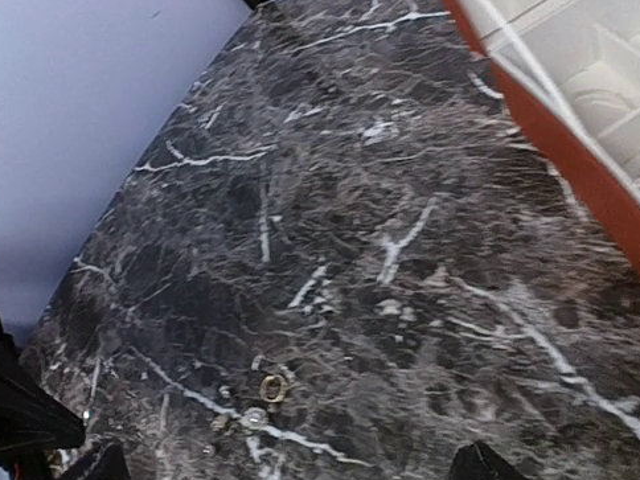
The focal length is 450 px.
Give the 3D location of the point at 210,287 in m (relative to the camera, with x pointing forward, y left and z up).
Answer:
(0.389, 0.096, -0.042)

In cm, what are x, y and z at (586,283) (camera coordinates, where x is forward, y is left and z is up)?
(21.9, -14.7, -2.3)

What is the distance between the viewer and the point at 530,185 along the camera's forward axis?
0.27 m

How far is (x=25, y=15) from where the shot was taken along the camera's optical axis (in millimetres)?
494

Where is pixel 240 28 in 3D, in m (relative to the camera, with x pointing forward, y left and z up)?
(0.673, 0.126, 0.344)

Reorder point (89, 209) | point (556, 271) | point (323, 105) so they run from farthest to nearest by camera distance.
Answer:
point (89, 209)
point (323, 105)
point (556, 271)

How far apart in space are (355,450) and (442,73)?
0.990ft

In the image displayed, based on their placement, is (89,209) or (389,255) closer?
(389,255)

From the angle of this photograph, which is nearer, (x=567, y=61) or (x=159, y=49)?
(x=567, y=61)

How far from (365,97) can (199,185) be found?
20.8 centimetres

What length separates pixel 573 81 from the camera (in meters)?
0.28

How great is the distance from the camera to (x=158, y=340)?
395 mm

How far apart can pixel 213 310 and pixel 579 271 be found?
281mm

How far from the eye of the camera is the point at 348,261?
32.1 cm

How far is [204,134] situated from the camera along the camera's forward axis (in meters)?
0.55

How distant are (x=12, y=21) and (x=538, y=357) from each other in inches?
28.02

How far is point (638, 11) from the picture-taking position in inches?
9.68

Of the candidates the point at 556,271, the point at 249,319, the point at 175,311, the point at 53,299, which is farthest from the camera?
the point at 53,299

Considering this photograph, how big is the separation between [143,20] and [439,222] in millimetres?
583

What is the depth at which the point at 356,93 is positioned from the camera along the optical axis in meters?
0.41

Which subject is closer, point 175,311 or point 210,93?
point 175,311

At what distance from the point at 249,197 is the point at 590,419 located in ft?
1.11

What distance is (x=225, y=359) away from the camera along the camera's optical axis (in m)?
0.34
